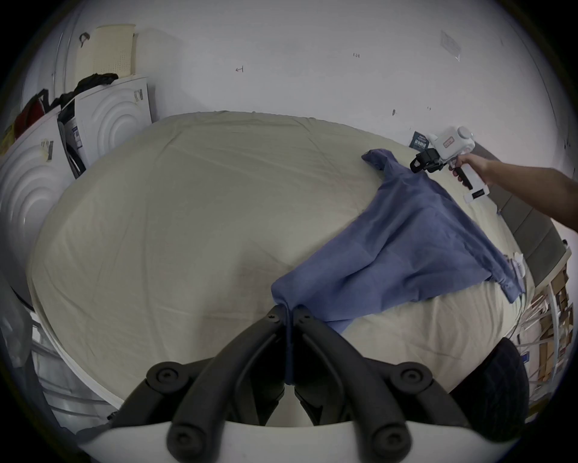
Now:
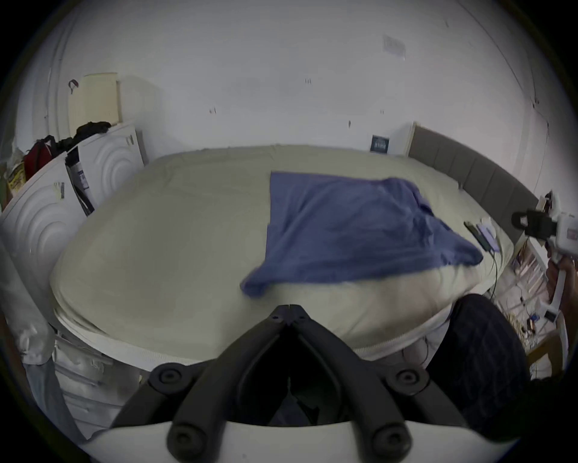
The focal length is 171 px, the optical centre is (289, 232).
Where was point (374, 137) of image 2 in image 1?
[416, 133]
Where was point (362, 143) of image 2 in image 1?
[403, 137]
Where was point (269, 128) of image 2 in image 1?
[304, 98]
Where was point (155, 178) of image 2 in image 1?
[159, 138]
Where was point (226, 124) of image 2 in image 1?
[253, 87]
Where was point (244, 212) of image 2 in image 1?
[275, 203]
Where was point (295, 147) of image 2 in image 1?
[332, 124]
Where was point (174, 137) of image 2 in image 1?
[191, 95]
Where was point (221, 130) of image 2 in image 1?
[246, 92]
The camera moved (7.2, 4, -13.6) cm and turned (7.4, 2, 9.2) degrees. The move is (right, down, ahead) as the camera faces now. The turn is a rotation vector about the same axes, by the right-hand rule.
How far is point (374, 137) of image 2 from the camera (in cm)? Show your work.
In image 1: (416, 133)
Lens distortion: too large to triangulate
Depth ≈ 112.3 cm
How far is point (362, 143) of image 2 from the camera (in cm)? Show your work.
In image 1: (403, 137)
Lens distortion: too large to triangulate
Depth ≈ 115.6 cm
